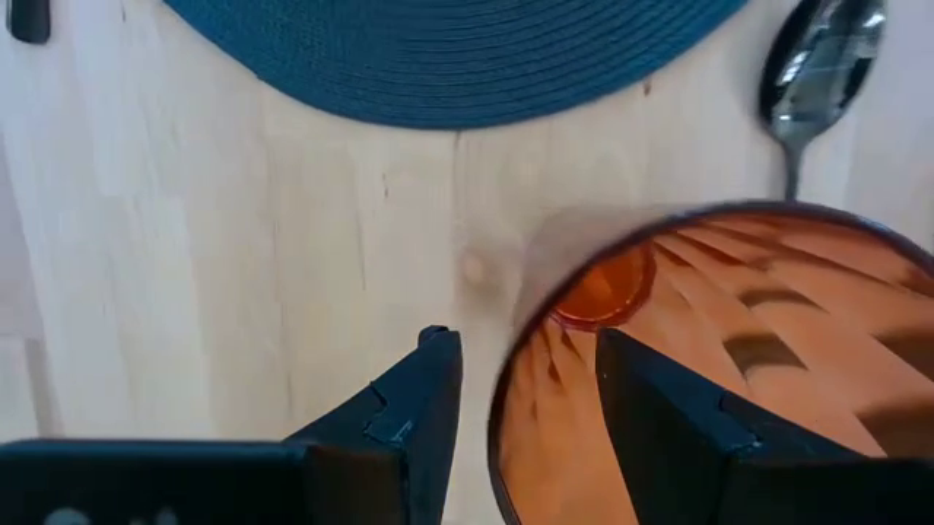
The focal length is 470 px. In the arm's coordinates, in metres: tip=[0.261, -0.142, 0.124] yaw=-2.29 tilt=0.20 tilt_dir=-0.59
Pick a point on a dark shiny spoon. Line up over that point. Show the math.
Dark shiny spoon: at (825, 48)
Going straight down, the gripper lands at: (499, 263)
Offset right in the image ≈ 0.145 m
Offset up in the image ≈ 0.099 m
Image right, in the arm's axes = (cos(yaw), sin(yaw)) = (cos(-2.29), sin(-2.29)) = (-0.659, -0.752)
Image up, in the arm's axes = (-sin(yaw), cos(yaw)) = (0.752, -0.659)
Move = offset right · image right + offset up · image up = 0.145 · (-0.659, -0.752) + 0.099 · (0.752, -0.659) = (-0.021, -0.174) m
Target = tip + move = (0.261, -0.142) + (-0.021, -0.174) = (0.240, -0.316) m
Length of the move = √((-0.021)² + (-0.174)²) = 0.175 m
Lined up to begin with (within 0.02 m)? 0.175 ≥ 0.02, so no
